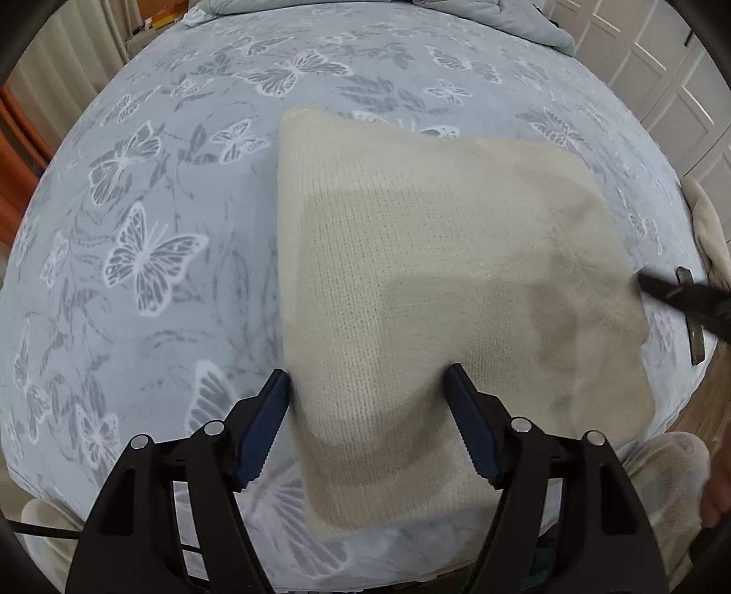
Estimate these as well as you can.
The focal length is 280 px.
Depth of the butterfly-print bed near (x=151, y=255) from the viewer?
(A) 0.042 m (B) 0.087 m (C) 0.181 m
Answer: (C) 0.181 m
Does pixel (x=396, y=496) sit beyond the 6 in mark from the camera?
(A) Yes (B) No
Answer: (B) No
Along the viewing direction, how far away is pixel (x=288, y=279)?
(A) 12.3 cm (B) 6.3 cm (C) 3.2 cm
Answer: (A) 12.3 cm
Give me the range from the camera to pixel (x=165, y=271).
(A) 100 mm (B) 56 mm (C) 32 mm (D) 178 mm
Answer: (D) 178 mm
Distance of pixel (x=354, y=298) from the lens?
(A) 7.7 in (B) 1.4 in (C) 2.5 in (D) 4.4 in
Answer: (D) 4.4 in
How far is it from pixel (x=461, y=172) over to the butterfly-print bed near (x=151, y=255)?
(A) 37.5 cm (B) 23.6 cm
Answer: (B) 23.6 cm
